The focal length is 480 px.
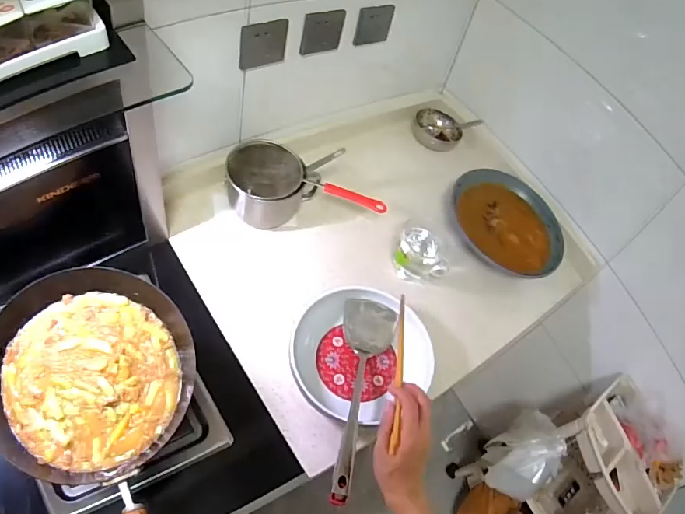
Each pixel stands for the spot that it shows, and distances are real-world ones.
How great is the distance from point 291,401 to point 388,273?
0.319m

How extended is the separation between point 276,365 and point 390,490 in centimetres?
30.0

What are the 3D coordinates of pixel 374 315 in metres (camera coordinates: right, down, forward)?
(0.055, 0.100, 0.823)

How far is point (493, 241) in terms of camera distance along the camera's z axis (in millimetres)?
964

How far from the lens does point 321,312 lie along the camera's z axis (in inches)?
30.94

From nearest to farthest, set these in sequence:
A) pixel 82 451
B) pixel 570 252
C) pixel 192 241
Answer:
pixel 82 451
pixel 192 241
pixel 570 252

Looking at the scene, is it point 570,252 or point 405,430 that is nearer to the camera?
point 405,430

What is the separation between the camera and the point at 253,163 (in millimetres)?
823

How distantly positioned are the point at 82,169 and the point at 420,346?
644mm

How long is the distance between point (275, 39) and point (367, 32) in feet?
0.675

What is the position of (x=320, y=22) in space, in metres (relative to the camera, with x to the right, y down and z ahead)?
(-0.022, -0.425, 0.795)

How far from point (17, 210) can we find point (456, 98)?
106.0 cm

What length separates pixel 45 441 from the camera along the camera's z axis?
0.523 meters

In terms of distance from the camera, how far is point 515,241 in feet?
3.170

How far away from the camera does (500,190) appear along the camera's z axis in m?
1.039

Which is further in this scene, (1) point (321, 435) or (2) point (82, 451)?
(1) point (321, 435)

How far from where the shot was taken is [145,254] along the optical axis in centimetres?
83.2

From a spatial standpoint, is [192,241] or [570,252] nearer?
[192,241]

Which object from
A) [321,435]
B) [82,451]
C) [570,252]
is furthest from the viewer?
[570,252]

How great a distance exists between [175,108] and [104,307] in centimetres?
37.4

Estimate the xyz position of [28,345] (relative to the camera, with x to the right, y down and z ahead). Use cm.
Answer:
(-45.9, 12.5, 58.8)

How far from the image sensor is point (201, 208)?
0.888 meters

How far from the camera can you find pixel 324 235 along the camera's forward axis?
3.069 feet
